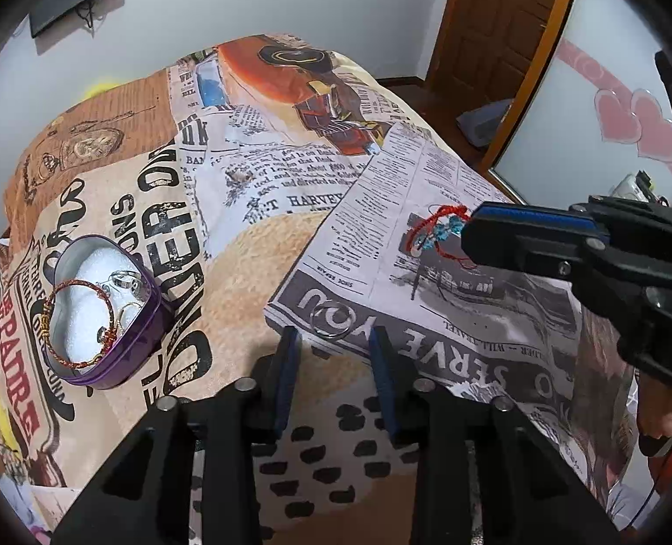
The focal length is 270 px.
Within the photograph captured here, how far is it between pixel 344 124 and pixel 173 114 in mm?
313

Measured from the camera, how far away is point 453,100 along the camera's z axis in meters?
1.49

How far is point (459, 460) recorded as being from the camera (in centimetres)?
4.7

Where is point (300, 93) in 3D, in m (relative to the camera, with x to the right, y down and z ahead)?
(-0.063, -0.319, 0.397)

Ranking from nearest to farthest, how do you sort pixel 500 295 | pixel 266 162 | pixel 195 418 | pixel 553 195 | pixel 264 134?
pixel 195 418
pixel 500 295
pixel 266 162
pixel 264 134
pixel 553 195

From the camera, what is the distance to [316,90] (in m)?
0.40

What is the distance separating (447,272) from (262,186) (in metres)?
0.15

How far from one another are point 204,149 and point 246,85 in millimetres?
280

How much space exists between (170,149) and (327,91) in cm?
31.2

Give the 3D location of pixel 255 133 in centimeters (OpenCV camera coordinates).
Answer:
(-9.7, -16.8, 28.2)

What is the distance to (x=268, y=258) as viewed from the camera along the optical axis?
0.15m

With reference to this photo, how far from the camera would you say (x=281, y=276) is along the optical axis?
5.68 inches

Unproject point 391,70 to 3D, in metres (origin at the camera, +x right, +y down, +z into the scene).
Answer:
(0.398, -1.455, 1.490)

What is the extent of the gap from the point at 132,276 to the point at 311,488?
152 mm

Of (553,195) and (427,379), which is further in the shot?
(553,195)

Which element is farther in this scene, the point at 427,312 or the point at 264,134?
the point at 264,134

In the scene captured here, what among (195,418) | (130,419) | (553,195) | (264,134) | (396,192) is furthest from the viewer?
(553,195)

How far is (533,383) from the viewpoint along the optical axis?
105mm

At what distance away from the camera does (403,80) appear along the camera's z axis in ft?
5.27

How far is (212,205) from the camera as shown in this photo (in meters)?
0.20

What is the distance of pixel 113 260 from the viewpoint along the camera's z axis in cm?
13.3

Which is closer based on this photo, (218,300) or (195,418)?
(195,418)

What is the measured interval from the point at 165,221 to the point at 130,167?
0.433ft
